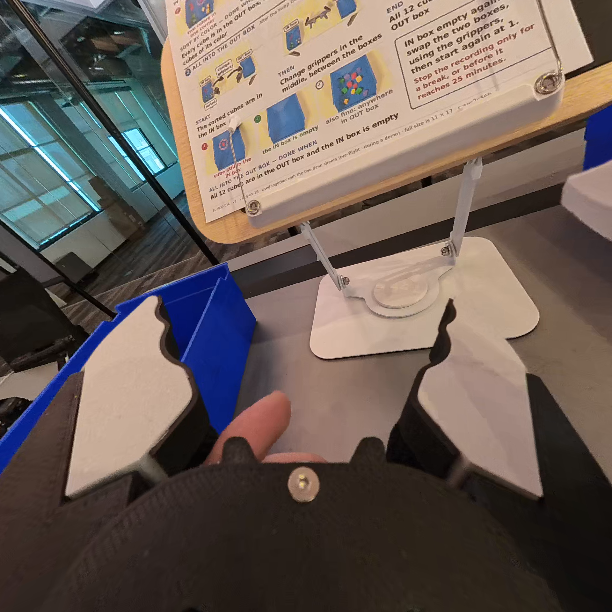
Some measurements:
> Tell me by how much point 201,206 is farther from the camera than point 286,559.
approximately 20.2cm
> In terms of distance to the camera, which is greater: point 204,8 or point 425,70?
point 204,8
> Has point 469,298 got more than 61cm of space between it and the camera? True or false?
false
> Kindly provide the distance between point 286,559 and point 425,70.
approximately 26.1cm
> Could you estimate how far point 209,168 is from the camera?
approximately 23.8cm
